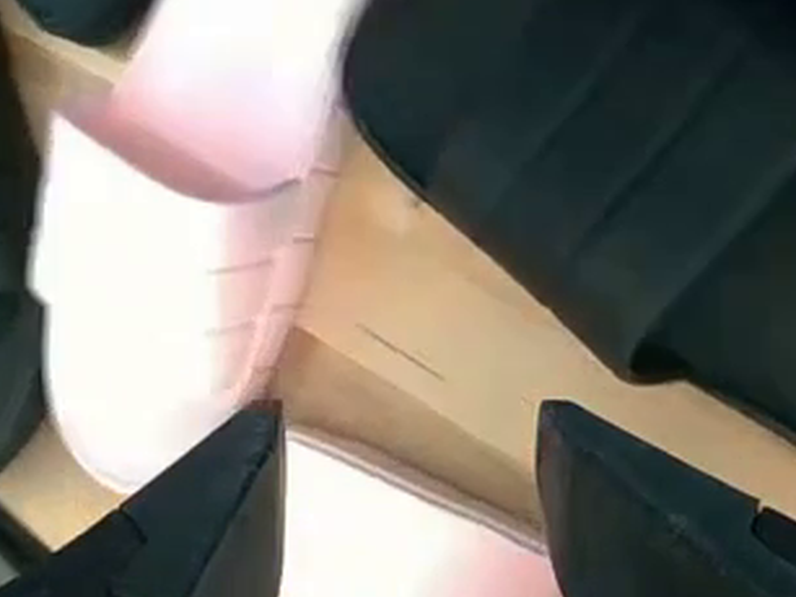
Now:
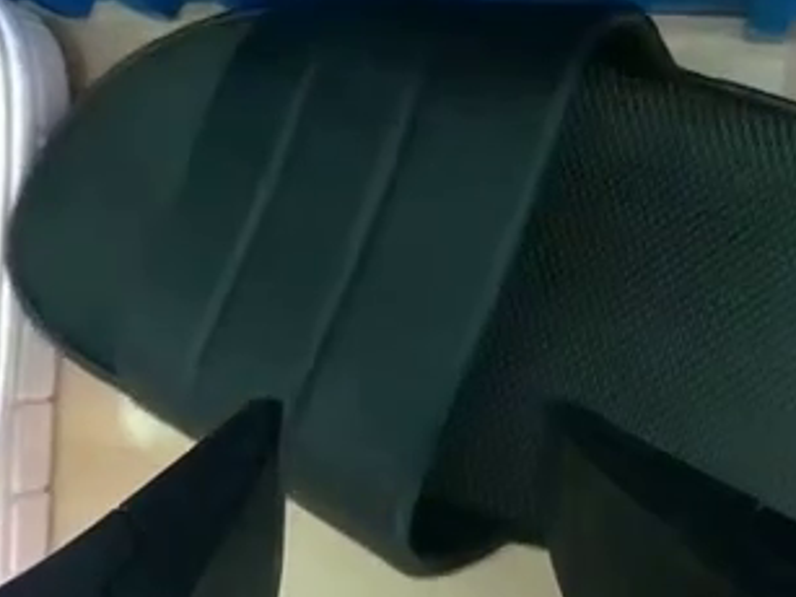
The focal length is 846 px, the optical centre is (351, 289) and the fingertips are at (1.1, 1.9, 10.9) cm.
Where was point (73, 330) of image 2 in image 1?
[393, 143]
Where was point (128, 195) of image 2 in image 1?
[464, 40]
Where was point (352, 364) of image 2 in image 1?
[631, 229]
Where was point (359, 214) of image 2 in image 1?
[667, 118]
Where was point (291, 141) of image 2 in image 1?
[626, 43]
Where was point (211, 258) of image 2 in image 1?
[532, 116]
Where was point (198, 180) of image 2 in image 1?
[535, 50]
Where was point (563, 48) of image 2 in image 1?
out of view
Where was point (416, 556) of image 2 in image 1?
[629, 369]
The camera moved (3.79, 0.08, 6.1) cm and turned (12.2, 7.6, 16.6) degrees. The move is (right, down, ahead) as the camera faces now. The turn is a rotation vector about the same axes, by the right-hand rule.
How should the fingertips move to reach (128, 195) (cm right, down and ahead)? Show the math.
Match in image 1: (464, 40)
Lens distortion: small
Without the rotation = (464, 40) rotated by (-12.2, -7.6, -16.6) degrees = (303, 220)
Disparity in x = 303 - 128 = 175 px
Pixels from centre = 303 - 351 = -48 px
Depth = (focal length · move right - pixels from centre · move ahead) / disparity = (846 · 3.79 - (-48) · 6.1) / 175 = (3206.34 - (-292.8)) / 175 = 3499.14 / 175 = 20.0 cm
Right of the camera = (x - centre x) · depth / focal length = (128 - 351) · 20.0 / 846 = -5.3 cm
Down from the camera = (y - centre y) · depth / focal length = (195 - 289) · 20.0 / 846 = -2.2 cm
From the fingertips = (right, down, depth) - fingertips = (-5.3, -2.2, 20.0) - (1.1, 1.9, 10.9) = (-6.4, -4.1, 9.1) cm
Between the fingers? no
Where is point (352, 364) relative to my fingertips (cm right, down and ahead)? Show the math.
Match in image 1: (631, 229)
Lens distortion: small
Without the rotation = (631, 229) rotated by (-12.2, -7.6, -16.6) degrees = (510, 347)
Disparity in x = 510 - 352 = 158 px
Pixels from centre = 510 - 351 = 159 px
Depth = (focal length · move right - pixels from centre · move ahead) / disparity = (846 · 3.79 - 159 · 6.1) / 158 = (3206.34 - 969.9) / 158 = 2236.44 / 158 = 14.2 cm
Right of the camera = (x - centre x) · depth / focal length = (352 - 351) · 14.2 / 846 = 0.0 cm
Down from the camera = (y - centre y) · depth / focal length = (364 - 289) · 14.2 / 846 = 1.3 cm
From the fingertips = (right, down, depth) - fingertips = (0.0, 1.3, 14.2) - (1.1, 1.9, 10.9) = (-1.1, -0.6, 3.3) cm
Between the fingers? no
